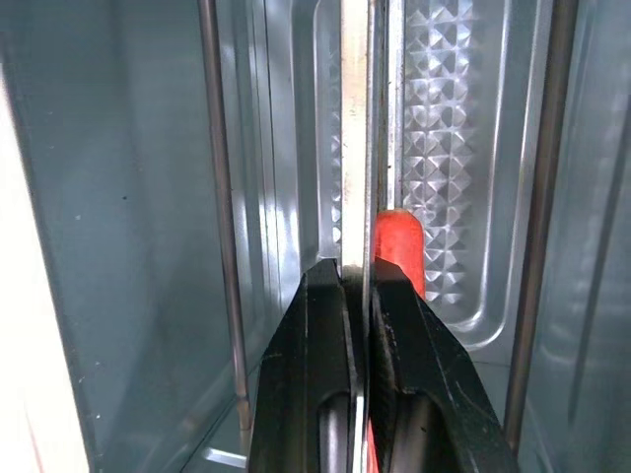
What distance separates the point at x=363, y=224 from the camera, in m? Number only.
0.075
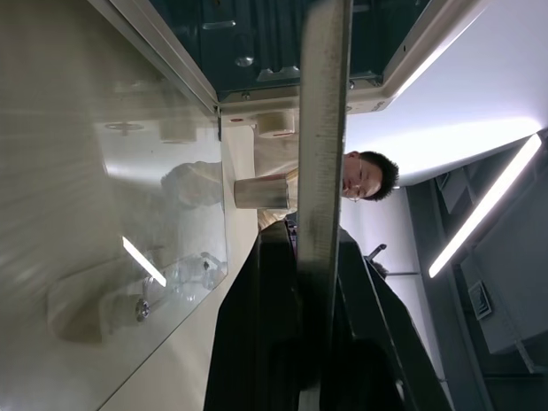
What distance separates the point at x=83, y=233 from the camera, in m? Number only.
0.166
